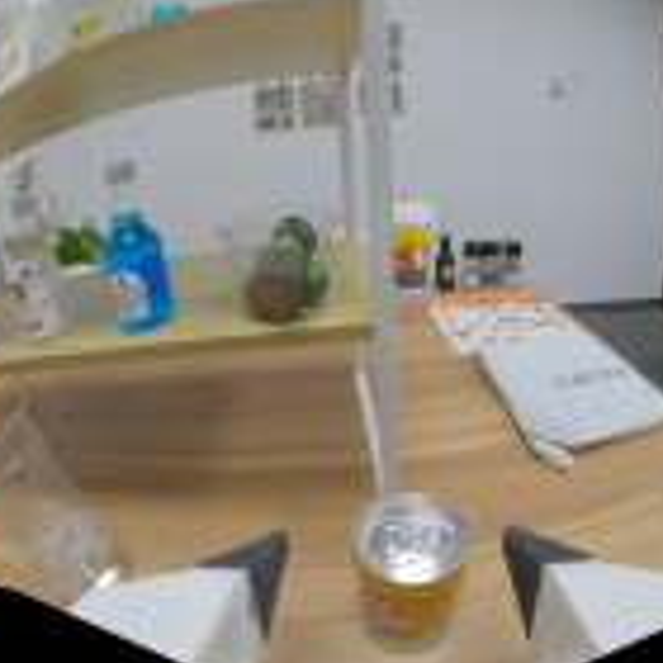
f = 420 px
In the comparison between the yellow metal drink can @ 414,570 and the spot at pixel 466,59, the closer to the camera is the yellow metal drink can @ 414,570.
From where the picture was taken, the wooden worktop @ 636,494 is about 25.0 cm away.
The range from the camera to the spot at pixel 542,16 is 150.5 cm.
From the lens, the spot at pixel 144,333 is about 22.8 cm away.
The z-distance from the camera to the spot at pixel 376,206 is 18.5 cm.
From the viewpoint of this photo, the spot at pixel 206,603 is 7.6 cm away.
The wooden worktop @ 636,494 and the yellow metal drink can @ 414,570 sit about 24.0 cm from each other.
